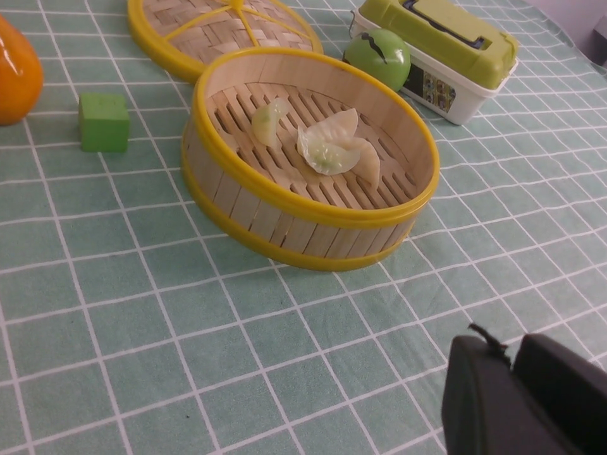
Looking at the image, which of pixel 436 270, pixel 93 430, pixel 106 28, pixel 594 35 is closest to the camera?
pixel 93 430

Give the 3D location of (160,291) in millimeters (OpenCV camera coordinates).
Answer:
(-103, 46, 407)

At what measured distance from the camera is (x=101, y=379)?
0.348 meters

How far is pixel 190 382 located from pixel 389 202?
24.3cm

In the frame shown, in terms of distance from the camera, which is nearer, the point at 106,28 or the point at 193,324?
the point at 193,324

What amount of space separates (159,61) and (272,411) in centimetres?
38.6

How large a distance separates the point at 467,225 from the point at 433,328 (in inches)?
6.41

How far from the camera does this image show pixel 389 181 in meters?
0.532

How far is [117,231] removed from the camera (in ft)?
1.412

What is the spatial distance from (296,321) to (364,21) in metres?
0.411

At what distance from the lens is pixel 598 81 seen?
1065 millimetres

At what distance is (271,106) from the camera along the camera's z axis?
1.717ft

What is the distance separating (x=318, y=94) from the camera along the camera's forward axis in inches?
22.93

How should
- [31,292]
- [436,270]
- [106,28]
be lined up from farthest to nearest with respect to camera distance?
[106,28] → [436,270] → [31,292]

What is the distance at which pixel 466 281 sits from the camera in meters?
0.538

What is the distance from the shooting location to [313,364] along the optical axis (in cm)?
41.1

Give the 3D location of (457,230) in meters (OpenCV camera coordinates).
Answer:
(0.157, 0.003, 0.592)

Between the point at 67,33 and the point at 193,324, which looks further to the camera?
the point at 67,33

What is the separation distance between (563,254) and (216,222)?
0.387 metres

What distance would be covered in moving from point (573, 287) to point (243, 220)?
355 mm

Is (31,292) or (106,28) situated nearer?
(31,292)

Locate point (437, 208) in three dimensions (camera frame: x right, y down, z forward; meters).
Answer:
(0.140, -0.019, 0.604)

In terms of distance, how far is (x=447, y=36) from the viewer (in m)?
0.648
